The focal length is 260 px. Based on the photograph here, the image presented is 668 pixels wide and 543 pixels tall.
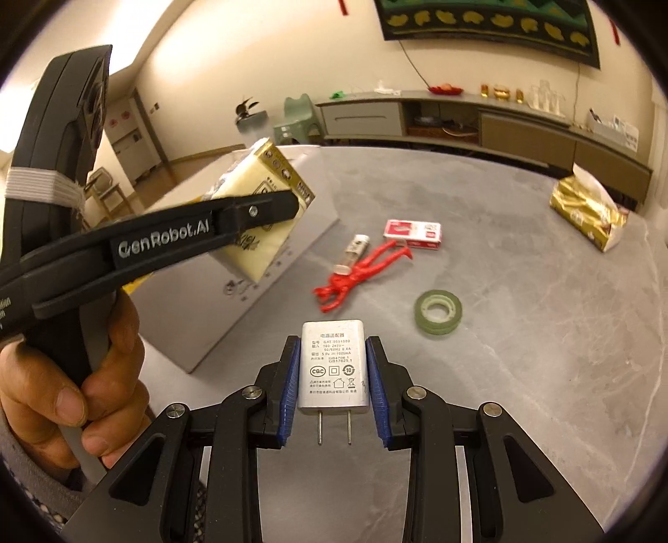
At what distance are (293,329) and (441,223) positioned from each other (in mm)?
235

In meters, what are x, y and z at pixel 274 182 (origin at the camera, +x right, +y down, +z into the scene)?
(-0.032, -0.054, 0.139)

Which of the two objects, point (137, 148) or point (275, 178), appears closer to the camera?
point (275, 178)

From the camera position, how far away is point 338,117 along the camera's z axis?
153.2 centimetres

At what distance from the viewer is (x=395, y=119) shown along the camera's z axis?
132.8 cm

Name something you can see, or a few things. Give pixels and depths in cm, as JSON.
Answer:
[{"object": "lighter", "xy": [354, 254], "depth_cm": 29.2}, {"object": "white charger plug", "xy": [334, 368], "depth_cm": 10.3}, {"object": "grey table", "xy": [522, 334], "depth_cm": 19.0}]

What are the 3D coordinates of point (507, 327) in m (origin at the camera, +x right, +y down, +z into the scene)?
(0.169, 0.048, 0.200)

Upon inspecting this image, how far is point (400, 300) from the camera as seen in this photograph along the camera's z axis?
0.255 meters

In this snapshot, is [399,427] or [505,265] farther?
[505,265]

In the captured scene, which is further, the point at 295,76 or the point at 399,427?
the point at 295,76

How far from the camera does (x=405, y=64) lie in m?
1.225

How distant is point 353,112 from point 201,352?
169.3 centimetres

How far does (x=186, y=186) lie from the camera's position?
36.9 centimetres

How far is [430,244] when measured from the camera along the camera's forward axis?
290mm

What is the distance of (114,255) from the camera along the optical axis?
2.02 inches

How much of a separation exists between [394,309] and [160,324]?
230 millimetres

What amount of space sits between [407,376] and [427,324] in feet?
0.486

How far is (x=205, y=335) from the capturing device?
252 millimetres
